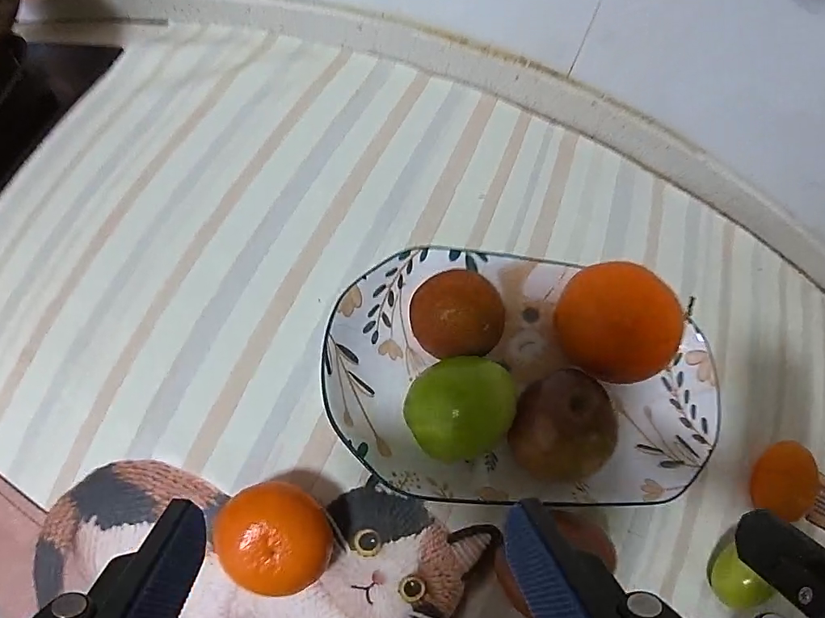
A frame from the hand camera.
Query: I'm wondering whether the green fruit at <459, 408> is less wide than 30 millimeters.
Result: No
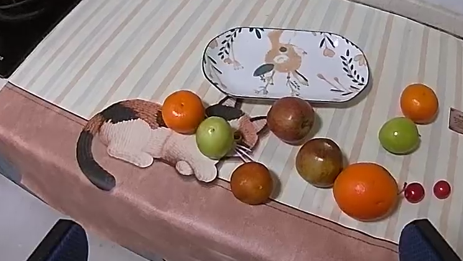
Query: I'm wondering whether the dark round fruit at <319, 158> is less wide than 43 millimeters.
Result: No
